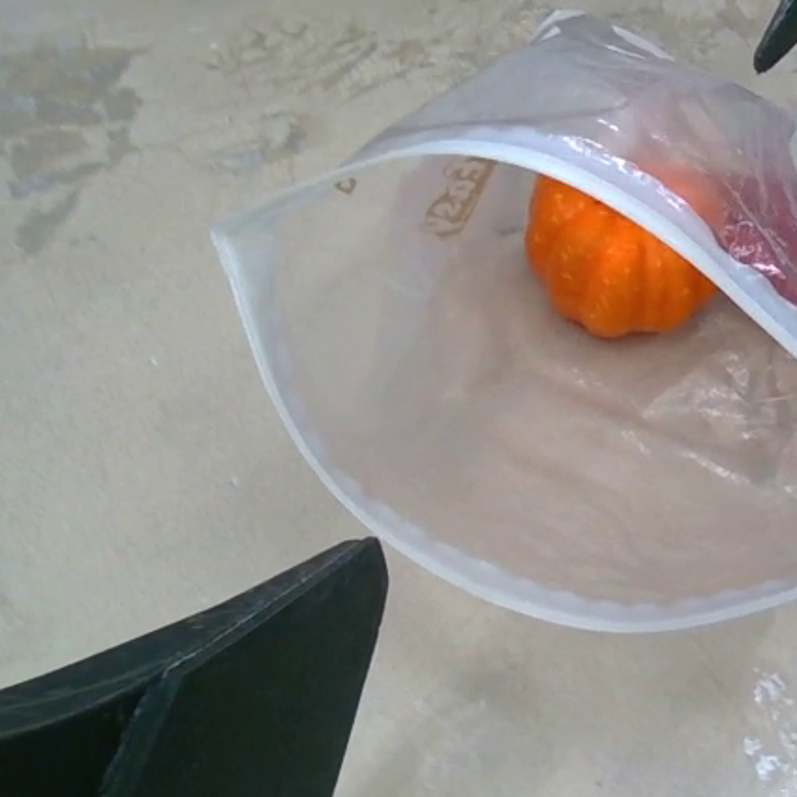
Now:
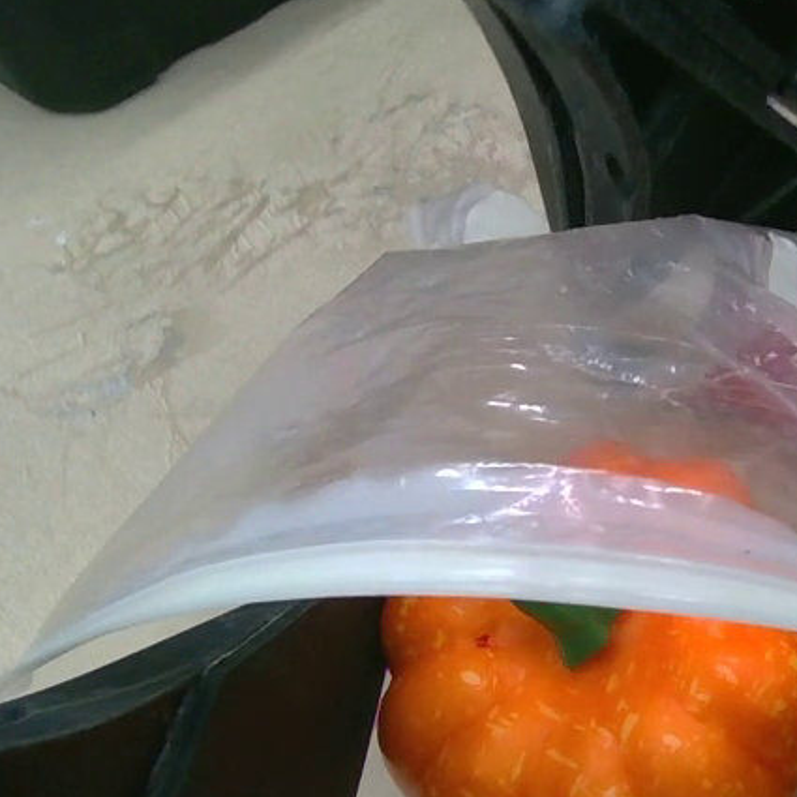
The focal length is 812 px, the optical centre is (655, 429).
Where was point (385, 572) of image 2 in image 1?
[539, 163]
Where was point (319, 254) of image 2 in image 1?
[413, 93]
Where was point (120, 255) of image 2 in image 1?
[260, 66]
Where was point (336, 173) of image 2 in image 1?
[431, 36]
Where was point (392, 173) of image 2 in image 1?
[475, 45]
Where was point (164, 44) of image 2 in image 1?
out of view
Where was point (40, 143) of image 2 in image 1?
out of view
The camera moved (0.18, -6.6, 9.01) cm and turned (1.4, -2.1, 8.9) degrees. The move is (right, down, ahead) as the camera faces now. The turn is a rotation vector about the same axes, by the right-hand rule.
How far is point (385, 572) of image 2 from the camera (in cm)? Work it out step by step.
In image 1: (539, 163)
Lens distortion: small
Without the rotation = (539, 163) rotated by (-1.4, 2.1, -8.9) degrees = (532, 205)
Disparity in y = 205 - 572 = -367 px
Pixels from centre = 205 - 429 = -224 px
Depth = (focal length * move down - pixels from centre * move ahead) / disparity = (812 * (-6.6) - (-224) * 9.01) / (-367) = (-5359.2 - (-2018.24)) / (-367) = -3340.96 / (-367) = 9.1 cm
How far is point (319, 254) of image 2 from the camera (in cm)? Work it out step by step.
In image 1: (413, 93)
Lens distortion: small
Without the rotation = (413, 93) rotated by (-1.4, 2.1, -8.9) degrees = (401, 158)
Disparity in y = 158 - 254 = -96 px
Pixels from centre = 158 - 429 = -271 px
Depth = (focal length * move down - pixels from centre * move ahead) / disparity = (812 * (-6.6) - (-271) * 9.01) / (-96) = (-5359.2 - (-2441.71)) / (-96) = -2917.49 / (-96) = 30.4 cm
